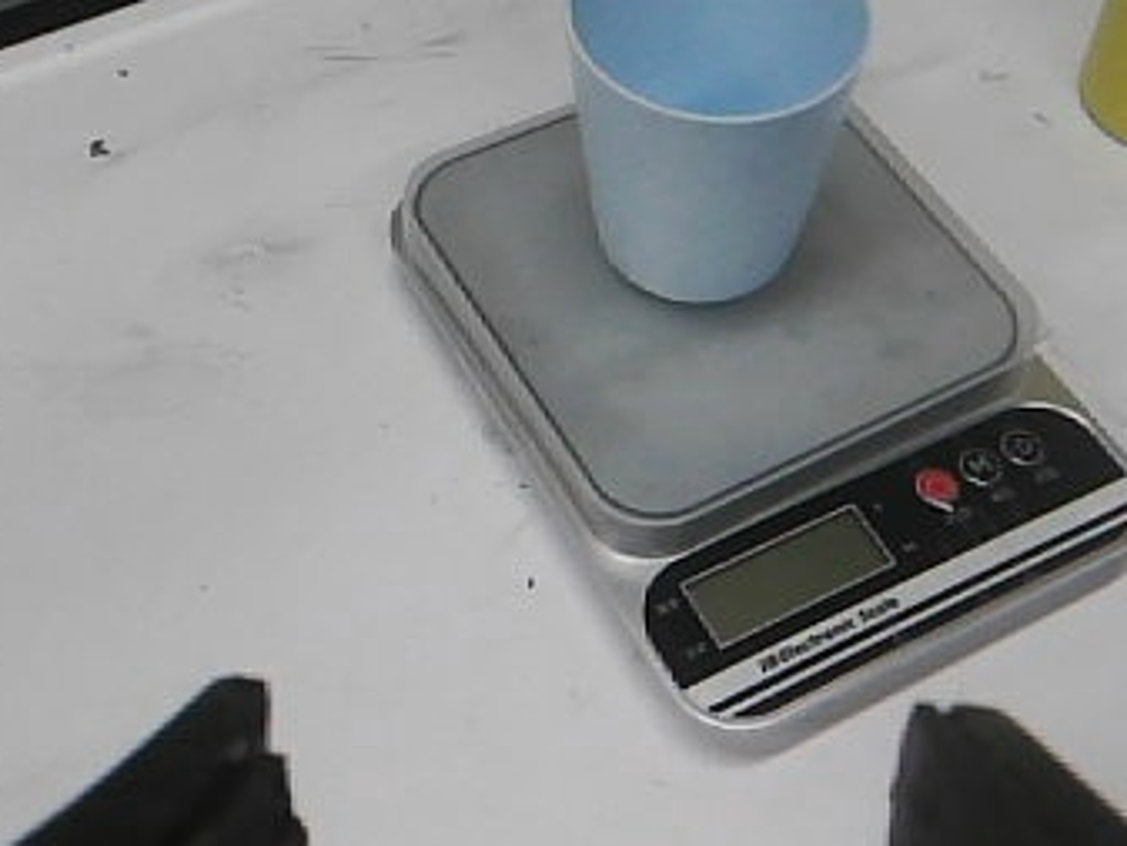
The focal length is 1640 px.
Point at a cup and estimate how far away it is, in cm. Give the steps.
Position in the image: (720, 28)
Opposite edges: (576, 108), (844, 108)
Size in pixels = 844 - 576 = 268 px
Physical size ≈ 6.6 cm
Depth = focal length * physical size / size in pixels = 1640 * 6.6 / 268 = 40.4 cm
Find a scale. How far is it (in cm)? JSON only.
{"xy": [831, 479], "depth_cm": 43.9}
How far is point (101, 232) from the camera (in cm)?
51.3
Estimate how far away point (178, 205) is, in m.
0.521
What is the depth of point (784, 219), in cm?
42.9
